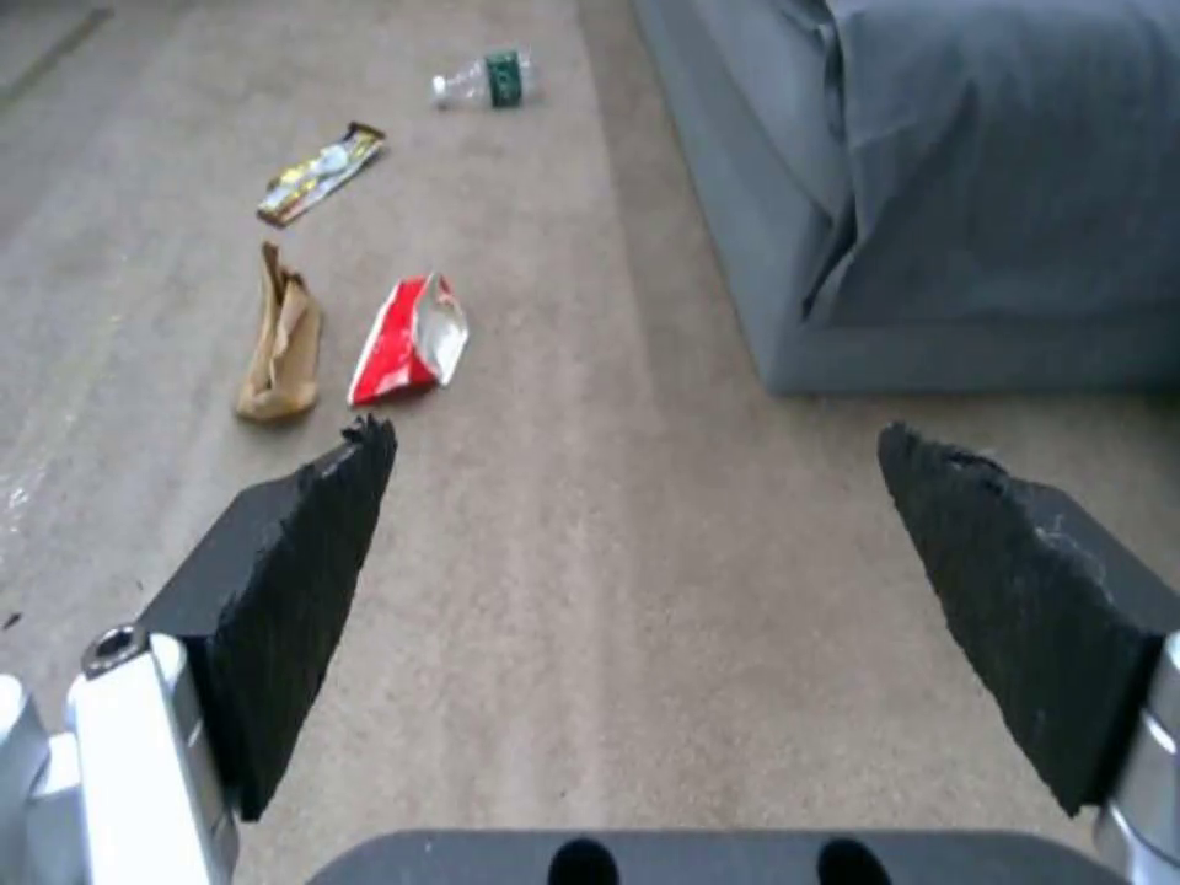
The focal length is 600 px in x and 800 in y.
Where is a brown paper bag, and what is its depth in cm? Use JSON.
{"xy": [280, 379], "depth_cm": 56.0}
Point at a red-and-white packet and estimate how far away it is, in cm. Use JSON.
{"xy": [416, 342], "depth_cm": 60.8}
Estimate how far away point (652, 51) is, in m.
1.118
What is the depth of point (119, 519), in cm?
52.0
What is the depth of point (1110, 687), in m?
0.072
